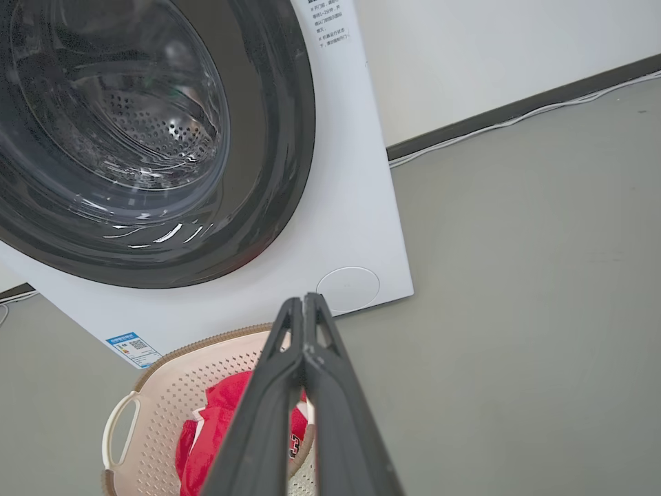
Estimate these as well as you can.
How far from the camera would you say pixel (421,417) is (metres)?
0.459 m.

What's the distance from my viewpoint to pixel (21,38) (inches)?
12.7 in.

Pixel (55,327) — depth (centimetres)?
79.8 cm.

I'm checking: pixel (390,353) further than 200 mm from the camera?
Yep.

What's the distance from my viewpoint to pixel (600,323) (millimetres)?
483 mm.

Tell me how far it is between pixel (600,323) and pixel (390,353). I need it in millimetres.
285 mm.

